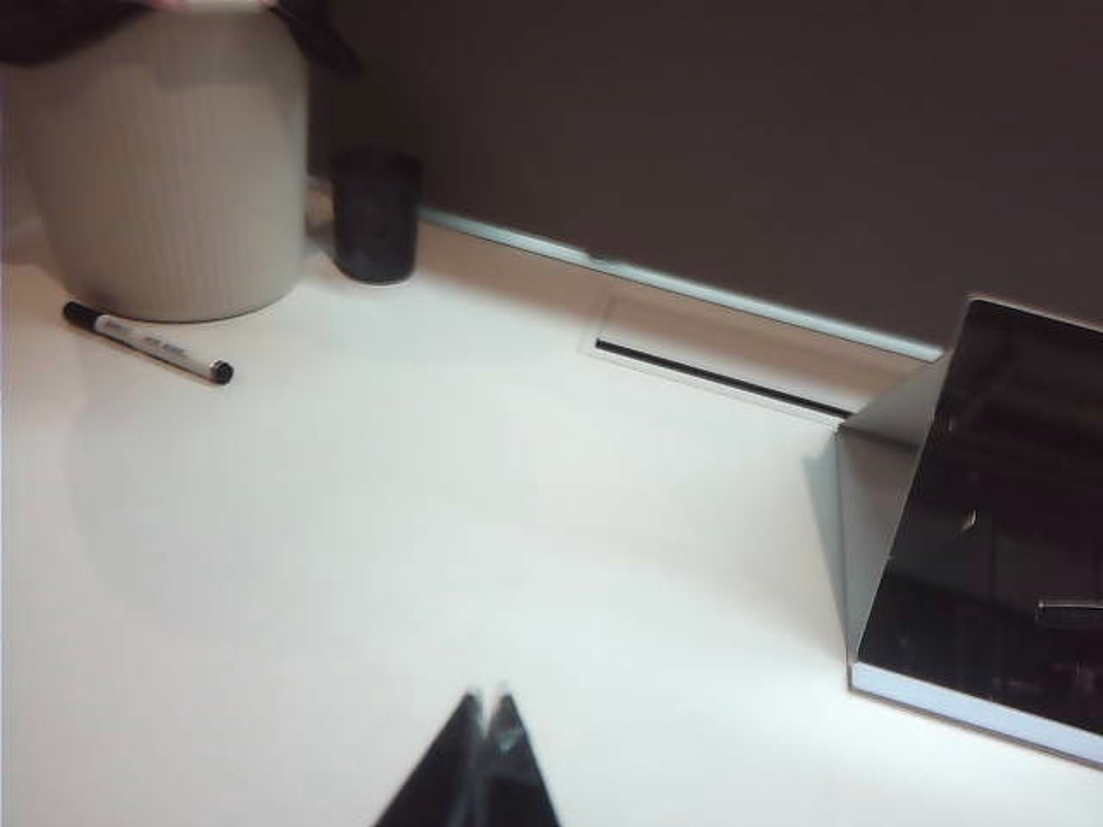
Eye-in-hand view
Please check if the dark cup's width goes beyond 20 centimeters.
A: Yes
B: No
B
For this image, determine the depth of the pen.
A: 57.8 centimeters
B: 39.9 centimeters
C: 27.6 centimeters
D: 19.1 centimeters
A
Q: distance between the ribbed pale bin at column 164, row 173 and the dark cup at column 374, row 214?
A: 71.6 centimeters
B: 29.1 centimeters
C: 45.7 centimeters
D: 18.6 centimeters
D
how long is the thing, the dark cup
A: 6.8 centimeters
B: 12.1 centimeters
B
